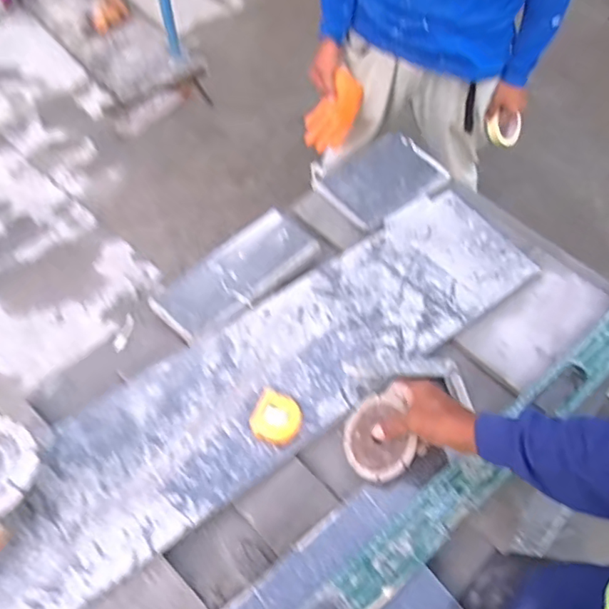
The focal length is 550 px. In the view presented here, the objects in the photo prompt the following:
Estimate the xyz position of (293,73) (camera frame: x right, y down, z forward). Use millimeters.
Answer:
(-37, -859, 2084)

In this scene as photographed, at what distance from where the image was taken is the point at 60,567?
0.63 metres

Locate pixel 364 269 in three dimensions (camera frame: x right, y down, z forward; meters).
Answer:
(0.094, -0.055, 0.853)

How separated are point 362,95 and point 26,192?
1.29 meters

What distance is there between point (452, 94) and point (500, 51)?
12.5 centimetres

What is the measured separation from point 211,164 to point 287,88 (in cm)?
40.6

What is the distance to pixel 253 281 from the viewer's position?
0.84m

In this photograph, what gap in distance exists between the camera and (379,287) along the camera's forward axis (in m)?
0.84

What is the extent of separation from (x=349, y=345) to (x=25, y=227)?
1.50 metres

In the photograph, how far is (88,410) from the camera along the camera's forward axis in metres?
0.73

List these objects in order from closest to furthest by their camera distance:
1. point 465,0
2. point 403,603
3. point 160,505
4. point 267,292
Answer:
point 403,603, point 160,505, point 267,292, point 465,0

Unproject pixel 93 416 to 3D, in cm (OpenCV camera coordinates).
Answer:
(-27.0, 14.4, 72.5)

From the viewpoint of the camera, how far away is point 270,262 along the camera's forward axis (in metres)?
0.86

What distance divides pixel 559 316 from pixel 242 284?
1.630 ft

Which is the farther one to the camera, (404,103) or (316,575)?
(404,103)

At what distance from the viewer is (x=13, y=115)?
2.15m

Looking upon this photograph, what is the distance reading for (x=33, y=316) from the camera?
5.536 feet

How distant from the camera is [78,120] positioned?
2.14 m

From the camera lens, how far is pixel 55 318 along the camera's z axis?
1.68m

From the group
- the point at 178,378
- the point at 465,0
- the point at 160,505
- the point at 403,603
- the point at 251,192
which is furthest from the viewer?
the point at 251,192

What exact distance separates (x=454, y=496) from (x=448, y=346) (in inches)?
9.42

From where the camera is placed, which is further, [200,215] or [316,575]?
[200,215]
